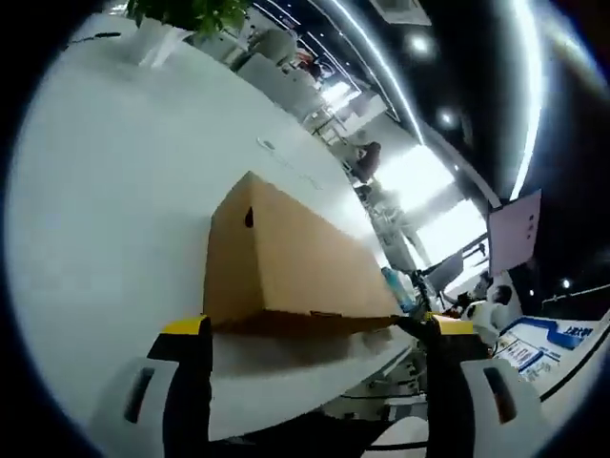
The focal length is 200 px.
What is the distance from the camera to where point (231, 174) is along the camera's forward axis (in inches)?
13.06

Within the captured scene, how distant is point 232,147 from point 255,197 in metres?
0.269

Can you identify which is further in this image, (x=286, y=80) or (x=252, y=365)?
(x=286, y=80)

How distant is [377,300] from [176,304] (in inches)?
10.32

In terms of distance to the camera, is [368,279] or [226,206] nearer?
[226,206]

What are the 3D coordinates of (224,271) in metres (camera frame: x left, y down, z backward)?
(0.084, 0.035, -0.170)

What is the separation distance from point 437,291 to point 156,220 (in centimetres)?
124.9

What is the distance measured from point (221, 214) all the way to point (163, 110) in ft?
0.890

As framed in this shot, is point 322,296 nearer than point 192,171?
Yes

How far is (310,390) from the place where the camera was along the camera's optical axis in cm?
21.4

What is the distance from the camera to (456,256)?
871mm

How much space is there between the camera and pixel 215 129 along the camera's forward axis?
359 mm

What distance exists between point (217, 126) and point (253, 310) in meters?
0.421

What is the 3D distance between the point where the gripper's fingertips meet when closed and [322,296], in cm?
5.6

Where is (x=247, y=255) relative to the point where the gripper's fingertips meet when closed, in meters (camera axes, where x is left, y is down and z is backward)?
(0.051, -0.033, -0.028)

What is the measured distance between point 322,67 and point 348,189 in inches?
111.83

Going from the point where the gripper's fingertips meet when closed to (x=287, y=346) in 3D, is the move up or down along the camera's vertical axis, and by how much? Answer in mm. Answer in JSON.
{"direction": "down", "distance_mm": 99}

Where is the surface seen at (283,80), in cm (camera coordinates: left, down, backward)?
(20.0, -93.9, -97.4)

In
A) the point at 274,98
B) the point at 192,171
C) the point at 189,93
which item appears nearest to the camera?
the point at 192,171

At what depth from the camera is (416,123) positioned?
409.0cm

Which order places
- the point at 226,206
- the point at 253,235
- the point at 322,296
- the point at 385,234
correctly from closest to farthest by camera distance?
the point at 253,235 < the point at 322,296 < the point at 226,206 < the point at 385,234

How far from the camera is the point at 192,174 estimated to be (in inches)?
9.98

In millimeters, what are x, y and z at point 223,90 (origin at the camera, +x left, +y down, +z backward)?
(305, -471, -490)

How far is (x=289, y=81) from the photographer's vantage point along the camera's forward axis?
3.248 ft

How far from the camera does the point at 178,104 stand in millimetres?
286

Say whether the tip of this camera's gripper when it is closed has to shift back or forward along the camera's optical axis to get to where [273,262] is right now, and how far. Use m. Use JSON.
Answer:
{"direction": "forward", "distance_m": 0.030}

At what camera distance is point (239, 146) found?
0.401 meters
